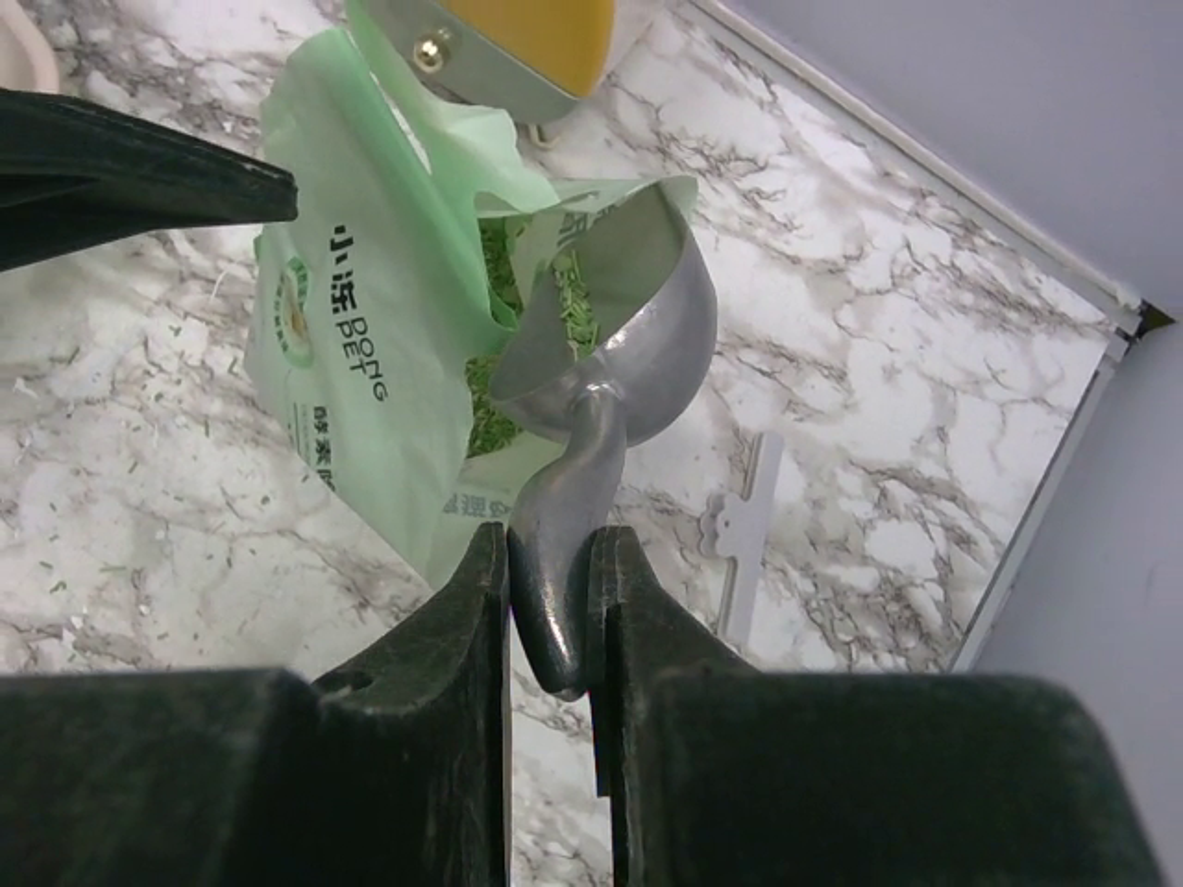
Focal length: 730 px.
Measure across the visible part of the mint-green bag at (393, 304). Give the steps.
Actual size: about 17.0 cm
Endpoints: (301, 456), (507, 117)
Apparent size = sqrt((507 - 301)^2 + (456 - 117)^2) = 397 px
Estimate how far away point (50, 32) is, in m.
0.510
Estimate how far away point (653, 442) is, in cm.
51.5
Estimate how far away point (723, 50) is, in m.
0.592
